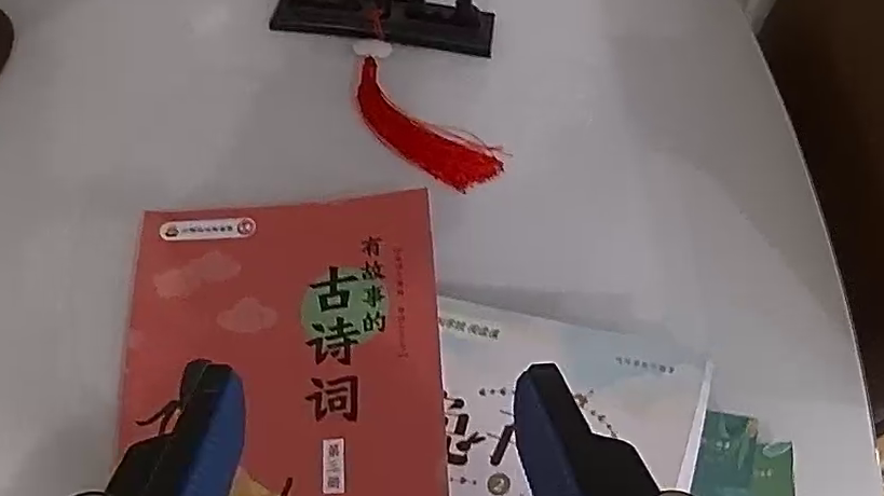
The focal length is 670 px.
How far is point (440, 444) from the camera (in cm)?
28.7
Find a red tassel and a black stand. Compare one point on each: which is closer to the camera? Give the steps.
Red tassel: pixel (452, 155), depth: about 39.6 cm
Black stand: pixel (410, 19), depth: about 44.3 cm
Comparison: 39.6 < 44.3
Closer to the camera: red tassel
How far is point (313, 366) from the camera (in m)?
0.32
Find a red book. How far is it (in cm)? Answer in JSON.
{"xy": [314, 302], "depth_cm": 34.0}
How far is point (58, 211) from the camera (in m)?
0.38
